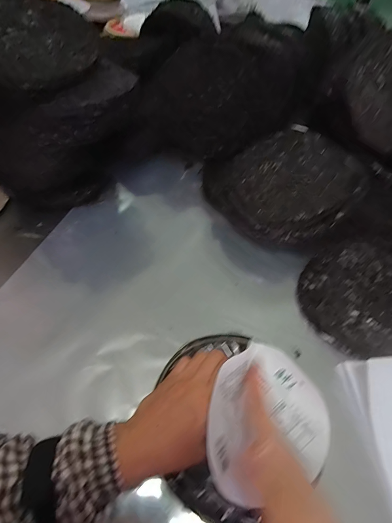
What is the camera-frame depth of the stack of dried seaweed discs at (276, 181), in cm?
58.6
